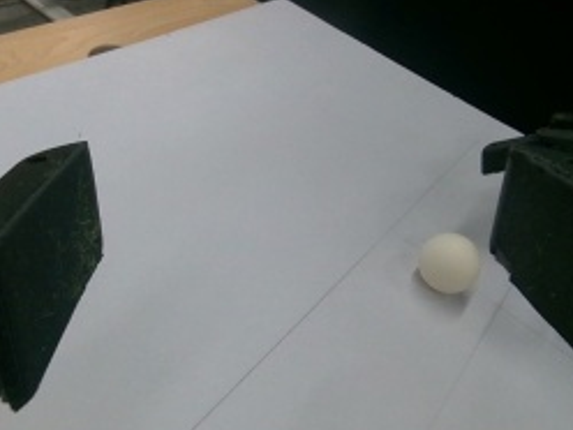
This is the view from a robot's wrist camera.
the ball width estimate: 4 centimetres
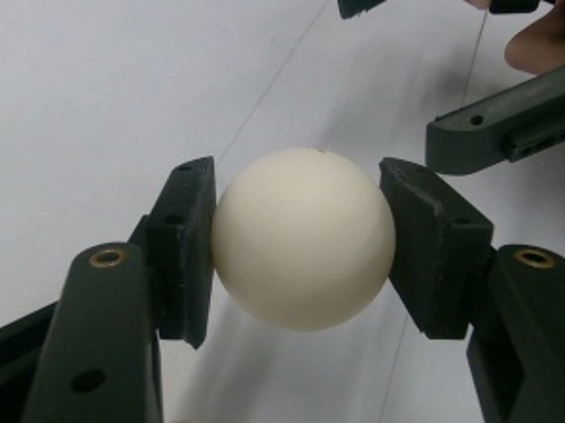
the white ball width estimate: 3 centimetres
